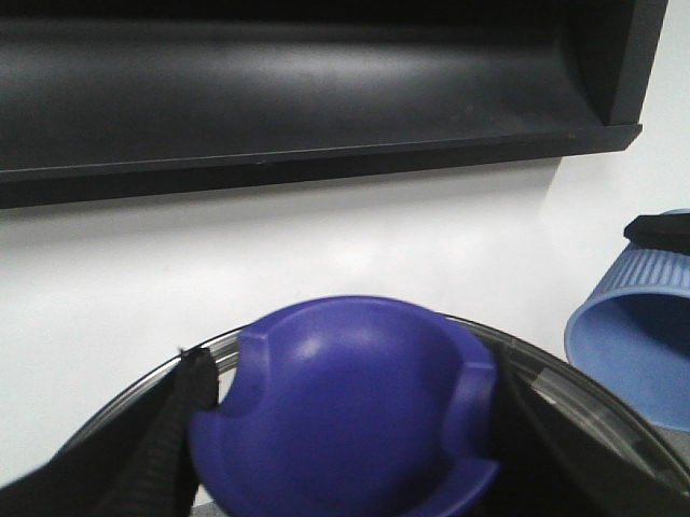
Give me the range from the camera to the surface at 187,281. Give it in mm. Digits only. 419
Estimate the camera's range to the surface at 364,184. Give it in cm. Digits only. 45.3
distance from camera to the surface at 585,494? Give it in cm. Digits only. 6.3
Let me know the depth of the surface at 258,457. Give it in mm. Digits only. 89
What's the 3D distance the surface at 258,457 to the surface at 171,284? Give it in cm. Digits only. 34.8
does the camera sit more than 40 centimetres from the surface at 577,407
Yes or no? no
